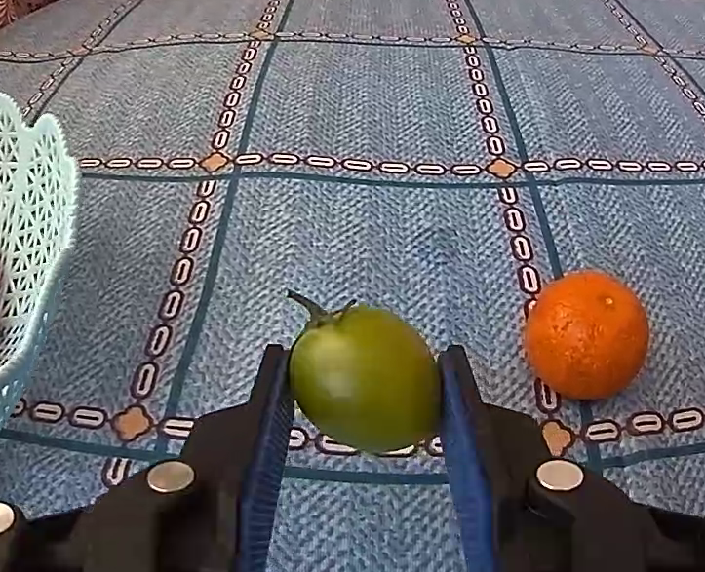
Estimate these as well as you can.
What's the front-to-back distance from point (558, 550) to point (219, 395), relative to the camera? 10.9cm
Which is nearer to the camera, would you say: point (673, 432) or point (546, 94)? point (673, 432)
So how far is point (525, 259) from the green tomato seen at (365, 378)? 13.1cm
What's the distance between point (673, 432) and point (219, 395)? 14.3cm
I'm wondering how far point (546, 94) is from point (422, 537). 23.5cm
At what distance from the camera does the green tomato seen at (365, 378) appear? 10.9cm
